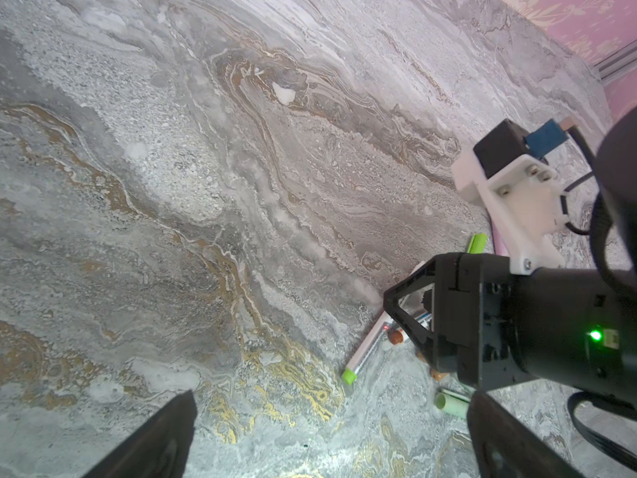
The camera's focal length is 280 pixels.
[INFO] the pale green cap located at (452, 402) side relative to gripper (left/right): right
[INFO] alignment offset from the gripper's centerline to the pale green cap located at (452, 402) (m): 0.11 to the right, then 0.14 down
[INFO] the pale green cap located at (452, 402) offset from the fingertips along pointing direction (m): 0.10
